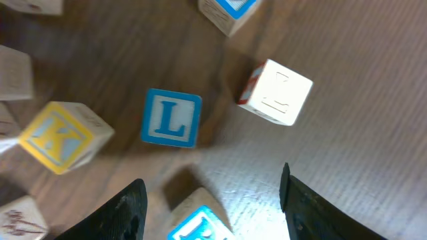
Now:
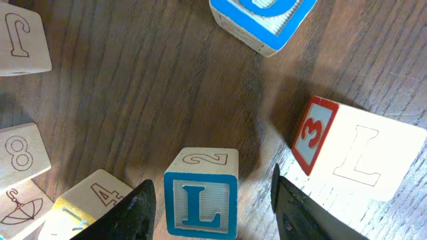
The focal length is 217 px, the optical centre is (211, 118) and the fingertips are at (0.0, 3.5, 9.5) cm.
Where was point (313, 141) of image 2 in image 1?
[251, 87]
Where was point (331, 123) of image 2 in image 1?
[262, 70]
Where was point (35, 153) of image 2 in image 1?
[24, 79]
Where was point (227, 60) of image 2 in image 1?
[202, 35]
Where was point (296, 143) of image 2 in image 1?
[241, 96]
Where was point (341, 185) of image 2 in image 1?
[265, 110]
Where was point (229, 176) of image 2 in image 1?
[195, 96]
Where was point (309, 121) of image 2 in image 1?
[251, 79]
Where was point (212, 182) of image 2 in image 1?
[183, 100]
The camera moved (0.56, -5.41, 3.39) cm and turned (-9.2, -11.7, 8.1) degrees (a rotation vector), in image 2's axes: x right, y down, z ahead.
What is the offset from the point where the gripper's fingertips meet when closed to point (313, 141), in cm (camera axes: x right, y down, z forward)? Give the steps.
In image 1: (251, 87)
Lens distortion: small
Corrected for the turn = (251, 87) rotated by (9.2, 11.7, -8.1) degrees = (294, 38)
Parallax in y = 38 - 141 = -103 px
Pixels from centre = 38 - 118 = -80 px
Depth = (focal length · move down - pixels from centre · move ahead) / parallax = (217 · (-5.41) - (-80) · 3.39) / (-103) = (-1173.97 - (-271.2)) / (-103) = -902.77 / (-103) = 8.8 cm
Right of the camera = (x - centre x) · depth / focal length = (313 - 211) · 8.8 / 217 = 4.1 cm
Down from the camera = (y - centre y) · depth / focal length = (141 - 118) · 8.8 / 217 = 0.9 cm
From the fingertips = (right, down, depth) - fingertips = (4.1, 0.9, 8.8) - (0.0, 3.5, 9.5) = (4.1, -2.6, -0.7) cm
Is that point where the fingertips would close? no
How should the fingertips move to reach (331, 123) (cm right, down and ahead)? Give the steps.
In image 1: (262, 70)
Lens distortion: small
Corrected for the turn = (262, 70) rotated by (9.2, 11.7, -8.1) degrees = (305, 16)
Parallax in y = 16 - 123 = -107 px
Pixels from centre = 16 - 118 = -102 px
Depth = (focal length · move down - pixels from centre · move ahead) / parallax = (217 · (-5.41) - (-102) · 3.39) / (-107) = (-1173.97 - (-345.78)) / (-107) = -828.19 / (-107) = 7.7 cm
Right of the camera = (x - centre x) · depth / focal length = (331 - 211) · 7.7 / 217 = 4.3 cm
Down from the camera = (y - centre y) · depth / focal length = (123 - 118) · 7.7 / 217 = 0.2 cm
From the fingertips = (right, down, depth) - fingertips = (4.3, 0.2, 7.7) - (0.0, 3.5, 9.5) = (4.3, -3.3, -1.8) cm
Is that point where the fingertips would close? no
